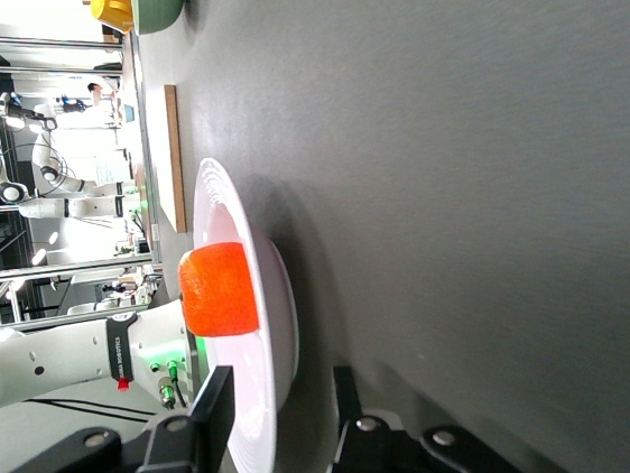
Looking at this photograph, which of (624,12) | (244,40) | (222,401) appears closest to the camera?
(624,12)

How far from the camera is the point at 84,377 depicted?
74.2 cm

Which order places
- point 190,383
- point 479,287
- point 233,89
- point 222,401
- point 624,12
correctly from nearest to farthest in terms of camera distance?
point 624,12 → point 479,287 → point 222,401 → point 233,89 → point 190,383

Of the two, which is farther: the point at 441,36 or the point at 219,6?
the point at 219,6

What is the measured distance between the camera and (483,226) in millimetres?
119

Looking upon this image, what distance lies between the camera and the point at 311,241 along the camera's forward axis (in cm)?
22.8

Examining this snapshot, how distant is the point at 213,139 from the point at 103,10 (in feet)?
2.135

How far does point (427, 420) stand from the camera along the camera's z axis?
0.149 metres

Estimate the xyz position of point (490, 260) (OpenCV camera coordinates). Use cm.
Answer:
(4.7, 0.7, 11.8)

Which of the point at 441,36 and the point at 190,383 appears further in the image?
the point at 190,383

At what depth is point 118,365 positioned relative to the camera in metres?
0.759

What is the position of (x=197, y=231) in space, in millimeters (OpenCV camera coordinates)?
(-100, -4, 366)

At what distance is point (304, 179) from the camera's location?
0.228m

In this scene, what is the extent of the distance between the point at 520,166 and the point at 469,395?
0.069 meters

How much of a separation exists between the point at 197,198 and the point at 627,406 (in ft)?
0.994

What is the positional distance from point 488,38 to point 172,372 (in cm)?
77.1

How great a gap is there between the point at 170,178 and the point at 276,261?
0.524m

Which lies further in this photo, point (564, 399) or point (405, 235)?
point (405, 235)

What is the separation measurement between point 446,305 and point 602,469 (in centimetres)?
5.5

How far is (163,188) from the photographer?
2.868ft

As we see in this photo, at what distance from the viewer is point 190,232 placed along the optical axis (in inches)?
26.32

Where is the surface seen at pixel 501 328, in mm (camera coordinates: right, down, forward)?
(50, 25, 117)

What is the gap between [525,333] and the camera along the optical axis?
0.360ft
